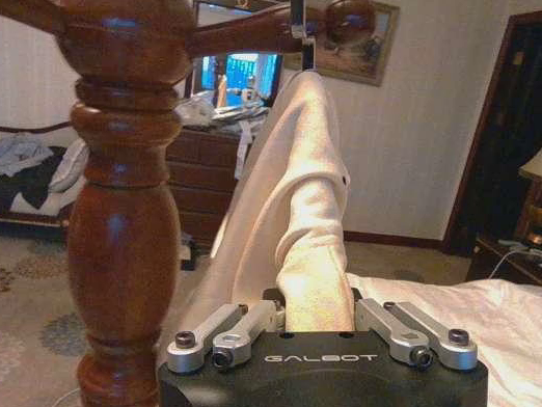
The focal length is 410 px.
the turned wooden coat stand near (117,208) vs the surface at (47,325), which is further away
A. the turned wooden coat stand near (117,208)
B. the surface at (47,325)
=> B
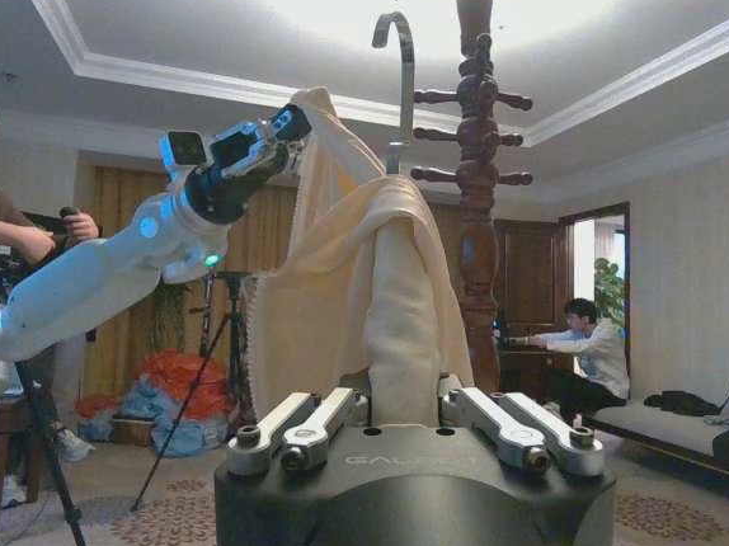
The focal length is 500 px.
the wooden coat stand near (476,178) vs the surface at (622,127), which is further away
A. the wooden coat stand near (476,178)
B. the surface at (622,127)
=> B
